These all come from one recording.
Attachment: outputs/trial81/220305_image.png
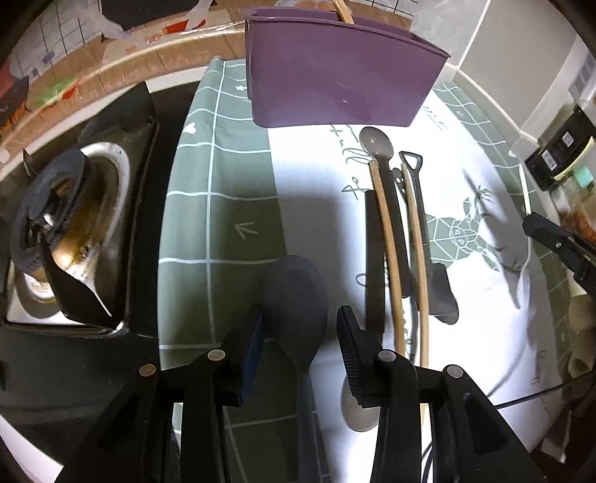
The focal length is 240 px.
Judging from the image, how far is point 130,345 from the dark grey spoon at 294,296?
10.6 cm.
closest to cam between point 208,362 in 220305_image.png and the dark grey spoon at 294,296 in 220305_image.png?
Point 208,362 in 220305_image.png.
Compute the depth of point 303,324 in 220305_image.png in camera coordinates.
11.7 cm.
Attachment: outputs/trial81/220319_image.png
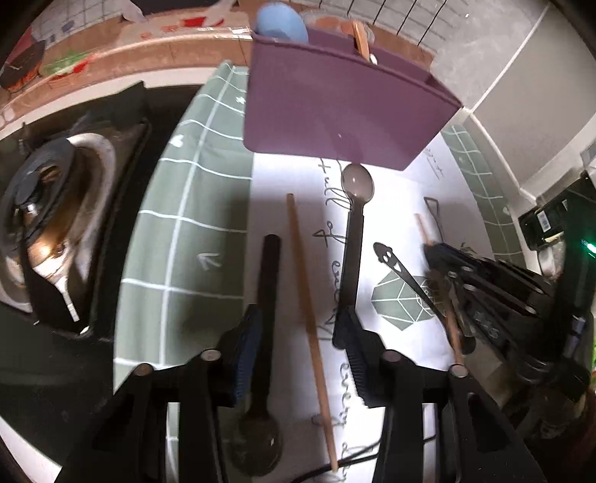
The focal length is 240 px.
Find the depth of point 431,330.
16.2 cm.
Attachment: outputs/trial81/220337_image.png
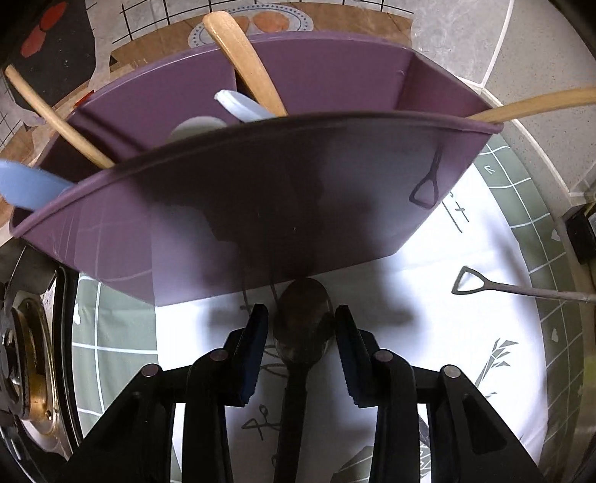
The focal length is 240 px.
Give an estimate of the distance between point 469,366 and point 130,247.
19.3 cm.
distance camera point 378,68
9.3 cm.
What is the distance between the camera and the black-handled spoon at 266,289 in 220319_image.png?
14.8 cm.
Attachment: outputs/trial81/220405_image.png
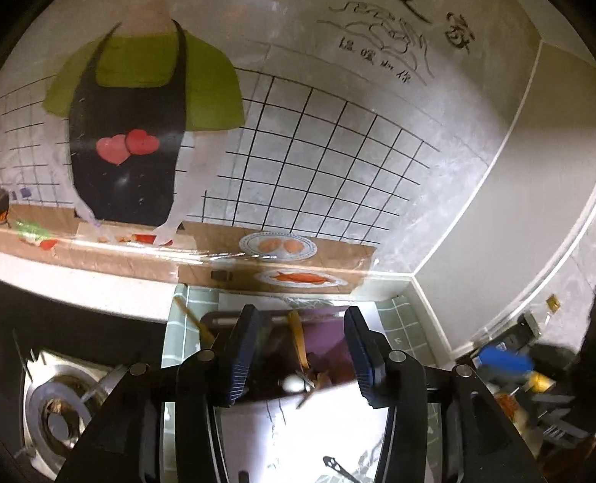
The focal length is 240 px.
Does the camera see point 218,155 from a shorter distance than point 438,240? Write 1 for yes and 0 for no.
1
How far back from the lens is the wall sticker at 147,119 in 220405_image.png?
18.2 cm.
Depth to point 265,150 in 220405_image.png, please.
24.1 cm.
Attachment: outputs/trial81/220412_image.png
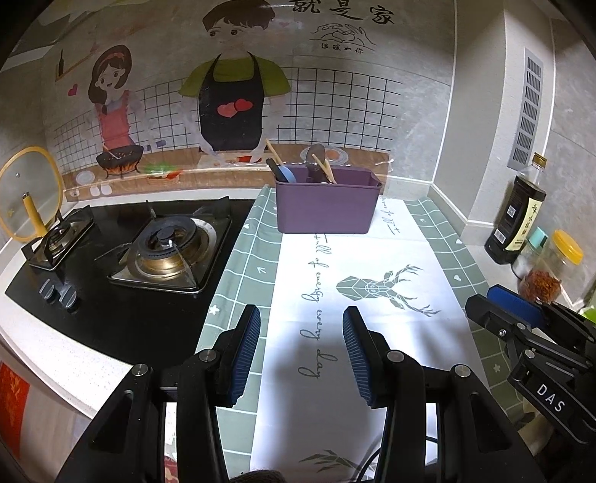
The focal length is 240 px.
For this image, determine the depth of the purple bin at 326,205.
40.7 cm.
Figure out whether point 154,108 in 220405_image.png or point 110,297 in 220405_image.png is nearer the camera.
Point 154,108 in 220405_image.png.
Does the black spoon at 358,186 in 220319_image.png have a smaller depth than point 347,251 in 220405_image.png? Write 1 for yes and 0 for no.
1
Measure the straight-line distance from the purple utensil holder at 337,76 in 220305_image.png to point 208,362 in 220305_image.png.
20.7 cm.
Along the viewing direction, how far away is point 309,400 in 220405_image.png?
26.6 cm.
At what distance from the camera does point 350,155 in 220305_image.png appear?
19.1 cm.
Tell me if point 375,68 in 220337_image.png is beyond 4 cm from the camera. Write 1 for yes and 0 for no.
1
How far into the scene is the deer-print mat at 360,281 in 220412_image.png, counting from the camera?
35.1 cm.
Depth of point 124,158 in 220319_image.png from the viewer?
15.0 cm.
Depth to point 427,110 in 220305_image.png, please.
26.0 cm.
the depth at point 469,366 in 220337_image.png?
10.7 cm.
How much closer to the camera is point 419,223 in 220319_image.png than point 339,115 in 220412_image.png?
28.0 cm.
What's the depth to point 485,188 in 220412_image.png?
36.9 cm.
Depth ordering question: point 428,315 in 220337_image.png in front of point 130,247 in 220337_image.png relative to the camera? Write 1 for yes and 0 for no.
0
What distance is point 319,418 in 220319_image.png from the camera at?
11.7 cm.
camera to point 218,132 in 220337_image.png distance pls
4.2 cm.
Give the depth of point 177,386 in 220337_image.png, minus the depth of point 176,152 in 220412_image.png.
-48.2 cm.
